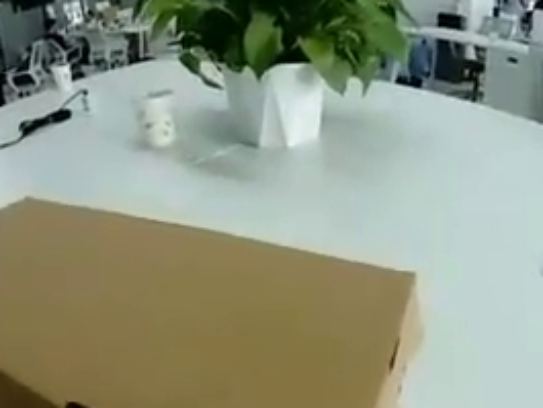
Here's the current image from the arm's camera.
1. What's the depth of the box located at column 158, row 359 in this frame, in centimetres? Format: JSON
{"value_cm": 12.8}
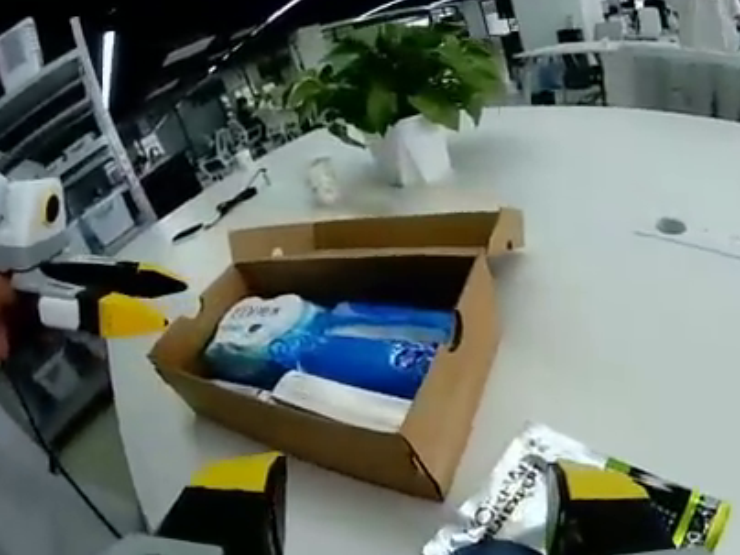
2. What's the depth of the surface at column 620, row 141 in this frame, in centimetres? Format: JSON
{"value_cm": 59.1}
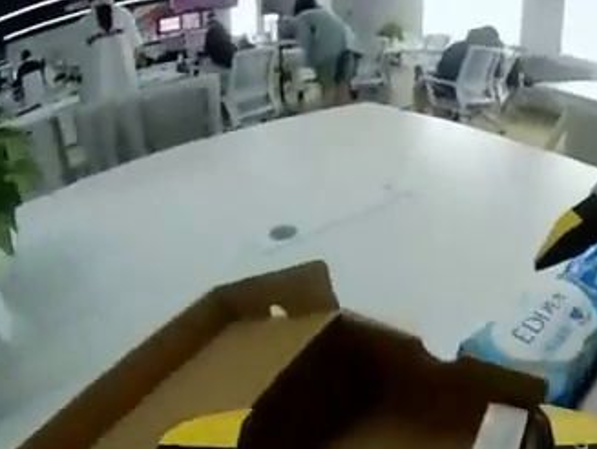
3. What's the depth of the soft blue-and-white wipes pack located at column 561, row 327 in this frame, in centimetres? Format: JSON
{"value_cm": 24.5}
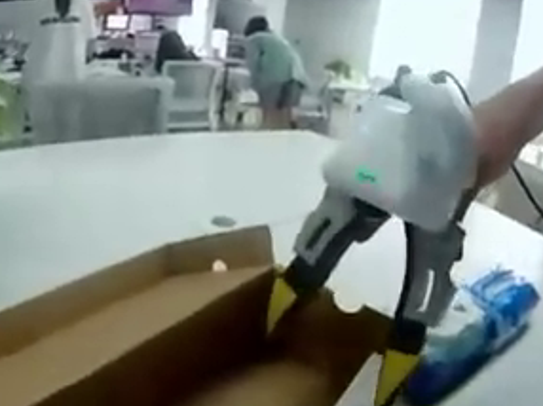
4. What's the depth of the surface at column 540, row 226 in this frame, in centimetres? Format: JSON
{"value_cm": 212.6}
